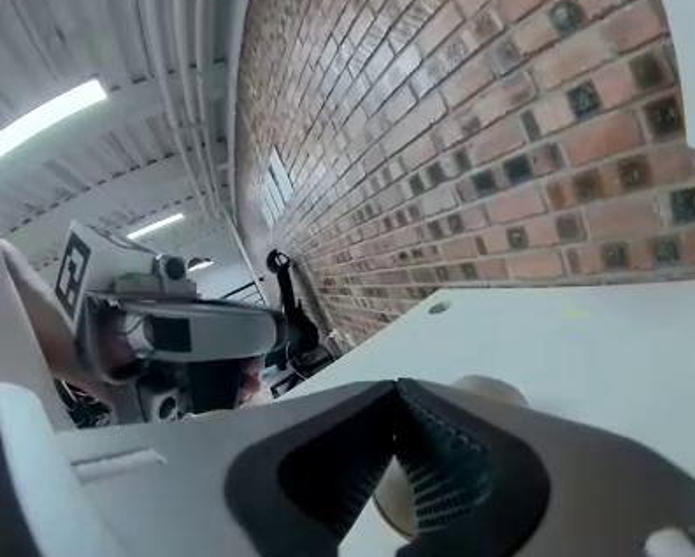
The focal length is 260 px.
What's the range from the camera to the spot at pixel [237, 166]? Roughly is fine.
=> 2.72 metres
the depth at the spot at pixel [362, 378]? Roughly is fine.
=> 0.47 metres
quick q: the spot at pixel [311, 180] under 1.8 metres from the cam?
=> yes
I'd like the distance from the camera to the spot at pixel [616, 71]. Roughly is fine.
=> 0.16 metres
